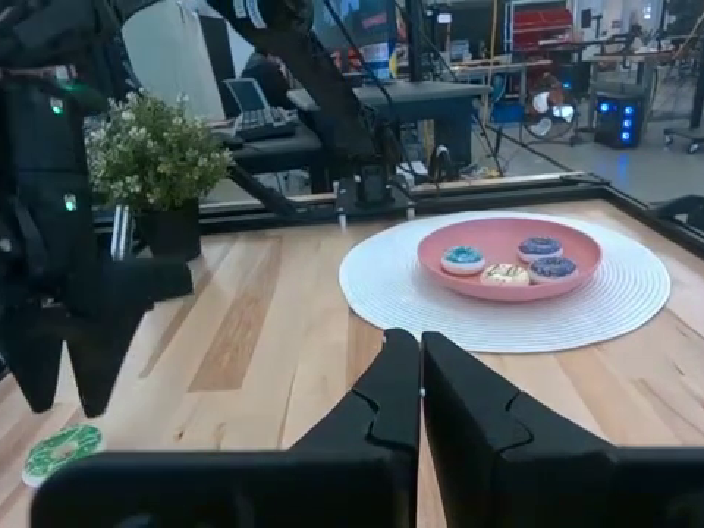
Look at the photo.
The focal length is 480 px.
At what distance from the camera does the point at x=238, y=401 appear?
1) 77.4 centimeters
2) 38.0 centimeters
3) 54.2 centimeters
2
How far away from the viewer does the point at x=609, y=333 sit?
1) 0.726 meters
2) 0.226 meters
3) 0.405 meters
3
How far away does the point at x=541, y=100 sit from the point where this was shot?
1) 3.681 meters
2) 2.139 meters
1
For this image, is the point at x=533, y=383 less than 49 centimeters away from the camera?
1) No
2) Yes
2
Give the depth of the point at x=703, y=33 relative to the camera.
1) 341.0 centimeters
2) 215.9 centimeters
1
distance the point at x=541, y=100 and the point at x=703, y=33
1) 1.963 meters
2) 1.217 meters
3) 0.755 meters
2
